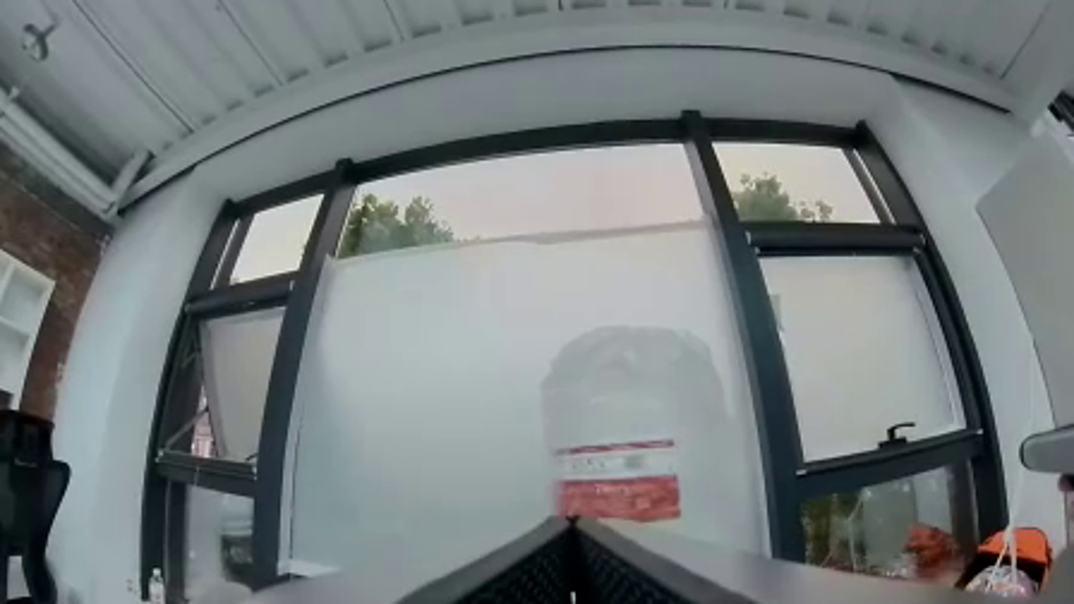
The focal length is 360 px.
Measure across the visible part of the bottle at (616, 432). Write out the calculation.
Real span ~ 26.3 cm
Endpoints: (545, 432), (734, 432)
Apparent span = 734 - 545 = 189 px
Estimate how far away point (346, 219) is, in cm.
151.8
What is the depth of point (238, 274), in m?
1.544
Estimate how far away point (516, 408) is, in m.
1.114
